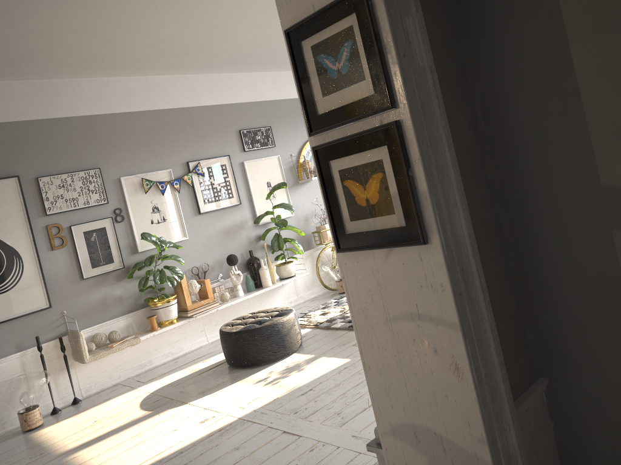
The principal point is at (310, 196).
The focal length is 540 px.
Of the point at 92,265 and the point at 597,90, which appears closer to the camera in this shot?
the point at 597,90

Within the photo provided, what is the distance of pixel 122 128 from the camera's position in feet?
18.4

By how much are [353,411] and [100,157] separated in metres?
3.60

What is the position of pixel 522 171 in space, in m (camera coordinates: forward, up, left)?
(1.74, 0.08, -0.69)

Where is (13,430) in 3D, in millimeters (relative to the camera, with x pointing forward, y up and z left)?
(4485, -1967, 2486)

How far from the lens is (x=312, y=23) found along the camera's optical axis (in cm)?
167

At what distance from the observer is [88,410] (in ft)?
15.0

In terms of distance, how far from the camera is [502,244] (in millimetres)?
1796

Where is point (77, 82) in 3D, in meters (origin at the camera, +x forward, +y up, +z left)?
(5.35, 1.13, 2.32)

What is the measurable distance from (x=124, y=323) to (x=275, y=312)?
1.56 meters

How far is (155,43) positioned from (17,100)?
1.40 m

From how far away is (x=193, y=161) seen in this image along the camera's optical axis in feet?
19.9

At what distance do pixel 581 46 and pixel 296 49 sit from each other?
849mm

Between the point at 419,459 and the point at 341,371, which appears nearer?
the point at 419,459

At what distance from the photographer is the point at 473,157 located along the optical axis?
1.75 meters

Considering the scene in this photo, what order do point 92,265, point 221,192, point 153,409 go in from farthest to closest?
point 221,192 → point 92,265 → point 153,409

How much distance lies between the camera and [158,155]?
19.1 feet

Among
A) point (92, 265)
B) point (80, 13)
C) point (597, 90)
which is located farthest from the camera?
point (92, 265)

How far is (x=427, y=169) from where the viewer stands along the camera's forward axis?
149cm

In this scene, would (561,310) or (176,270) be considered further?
(176,270)

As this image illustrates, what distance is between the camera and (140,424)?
393 cm

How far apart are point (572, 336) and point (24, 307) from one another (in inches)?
179

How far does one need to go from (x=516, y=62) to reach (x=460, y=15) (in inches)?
10.1
